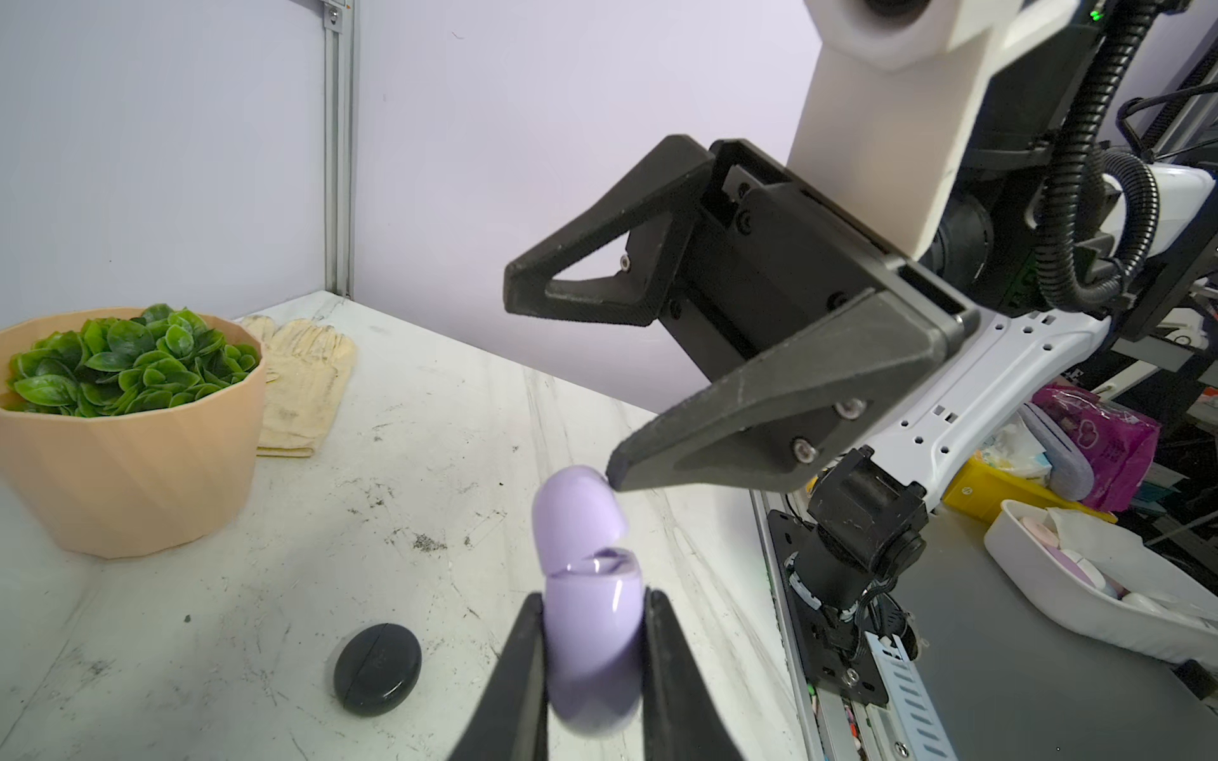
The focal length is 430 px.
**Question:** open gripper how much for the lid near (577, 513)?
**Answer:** approx. 1.9 cm

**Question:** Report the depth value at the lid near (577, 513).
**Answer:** approx. 9.3 cm

